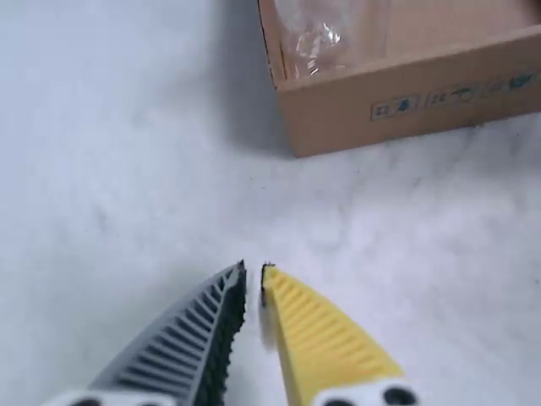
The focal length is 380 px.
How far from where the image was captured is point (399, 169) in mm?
167

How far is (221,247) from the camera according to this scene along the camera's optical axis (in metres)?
0.17

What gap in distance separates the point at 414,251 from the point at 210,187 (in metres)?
0.10

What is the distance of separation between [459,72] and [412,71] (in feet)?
0.06

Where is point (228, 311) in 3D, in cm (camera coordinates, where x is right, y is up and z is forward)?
(-1.3, -3.1, 11.1)

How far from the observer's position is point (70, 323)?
0.17 meters

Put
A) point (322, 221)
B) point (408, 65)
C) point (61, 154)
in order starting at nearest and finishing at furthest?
point (408, 65), point (322, 221), point (61, 154)

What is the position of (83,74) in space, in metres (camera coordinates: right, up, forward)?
(-0.113, 0.079, 0.230)

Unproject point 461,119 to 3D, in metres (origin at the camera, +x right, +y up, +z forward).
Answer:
(0.080, 0.036, 0.162)

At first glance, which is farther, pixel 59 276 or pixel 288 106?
pixel 59 276

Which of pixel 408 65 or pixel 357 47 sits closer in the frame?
pixel 408 65

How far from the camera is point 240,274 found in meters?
0.12

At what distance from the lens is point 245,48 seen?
0.689ft

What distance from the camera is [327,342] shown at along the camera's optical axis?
9.4cm

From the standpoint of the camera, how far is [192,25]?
0.736 ft

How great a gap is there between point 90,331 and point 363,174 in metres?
0.14

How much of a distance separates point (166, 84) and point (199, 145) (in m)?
0.05

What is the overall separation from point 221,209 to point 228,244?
18 mm

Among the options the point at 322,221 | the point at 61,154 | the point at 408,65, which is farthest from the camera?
the point at 61,154

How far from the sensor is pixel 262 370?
5.95 inches

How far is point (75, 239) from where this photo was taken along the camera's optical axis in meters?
0.19

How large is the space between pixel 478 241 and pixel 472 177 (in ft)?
0.09
